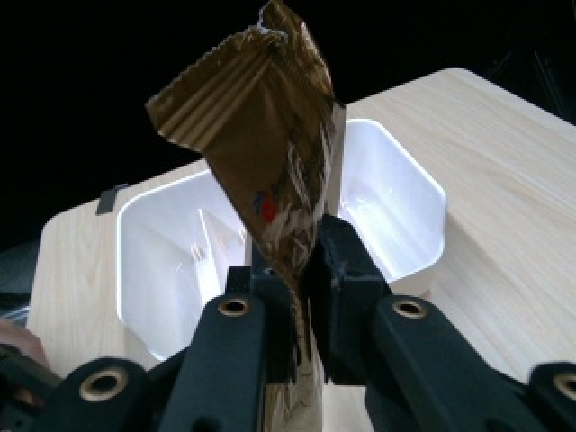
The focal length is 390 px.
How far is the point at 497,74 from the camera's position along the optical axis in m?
1.266

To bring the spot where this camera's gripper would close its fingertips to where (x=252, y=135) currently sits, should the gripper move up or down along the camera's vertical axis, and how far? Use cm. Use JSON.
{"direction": "up", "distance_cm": 2.0}

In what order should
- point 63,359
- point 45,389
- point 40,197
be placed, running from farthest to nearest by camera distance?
point 40,197
point 63,359
point 45,389

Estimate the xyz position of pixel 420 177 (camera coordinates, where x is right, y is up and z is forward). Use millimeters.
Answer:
(95, 28, 290)

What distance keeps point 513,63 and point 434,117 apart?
98.2 cm

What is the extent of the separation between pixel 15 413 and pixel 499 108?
1.746ft

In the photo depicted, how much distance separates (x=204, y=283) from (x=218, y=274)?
0.017m

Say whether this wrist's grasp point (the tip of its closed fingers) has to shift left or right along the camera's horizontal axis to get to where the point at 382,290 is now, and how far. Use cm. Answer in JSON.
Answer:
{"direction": "right", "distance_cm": 1.7}

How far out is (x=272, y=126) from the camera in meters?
0.070

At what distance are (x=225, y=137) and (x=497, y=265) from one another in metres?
0.327

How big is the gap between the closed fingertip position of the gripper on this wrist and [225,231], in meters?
0.274

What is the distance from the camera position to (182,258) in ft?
1.241

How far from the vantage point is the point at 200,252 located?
38.3cm

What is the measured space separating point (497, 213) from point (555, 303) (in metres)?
0.095

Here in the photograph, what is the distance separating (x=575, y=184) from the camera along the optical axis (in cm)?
37.4

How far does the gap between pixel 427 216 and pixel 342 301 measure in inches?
9.49

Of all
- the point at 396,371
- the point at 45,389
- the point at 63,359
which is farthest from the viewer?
the point at 63,359

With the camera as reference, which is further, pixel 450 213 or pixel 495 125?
pixel 495 125

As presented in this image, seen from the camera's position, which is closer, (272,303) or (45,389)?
(272,303)

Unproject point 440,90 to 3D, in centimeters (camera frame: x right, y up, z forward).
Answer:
(19.8, 16.4, 52.5)

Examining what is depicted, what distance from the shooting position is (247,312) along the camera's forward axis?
6.9cm

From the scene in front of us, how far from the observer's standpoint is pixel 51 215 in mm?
1184

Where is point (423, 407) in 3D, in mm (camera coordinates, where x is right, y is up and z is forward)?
(18, -25, 53)

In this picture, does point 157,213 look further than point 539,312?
Yes

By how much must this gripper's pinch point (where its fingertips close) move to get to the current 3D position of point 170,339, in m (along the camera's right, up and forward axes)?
(-0.098, -0.095, 0.203)

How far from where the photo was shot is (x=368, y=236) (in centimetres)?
37.0

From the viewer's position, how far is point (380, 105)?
52.5cm
